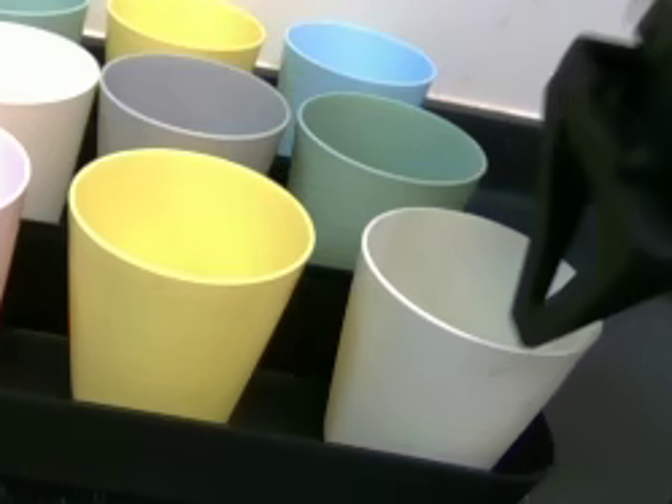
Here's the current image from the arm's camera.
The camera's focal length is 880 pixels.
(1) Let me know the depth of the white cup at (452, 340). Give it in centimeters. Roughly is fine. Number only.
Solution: 25
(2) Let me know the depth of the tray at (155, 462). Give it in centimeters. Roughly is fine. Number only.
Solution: 27
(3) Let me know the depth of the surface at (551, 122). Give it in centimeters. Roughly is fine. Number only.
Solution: 23
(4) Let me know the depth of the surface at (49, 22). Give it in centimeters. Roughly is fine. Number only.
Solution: 39
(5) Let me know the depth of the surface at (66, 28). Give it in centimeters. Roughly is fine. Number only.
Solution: 40
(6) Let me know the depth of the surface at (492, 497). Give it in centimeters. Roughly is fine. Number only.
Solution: 29
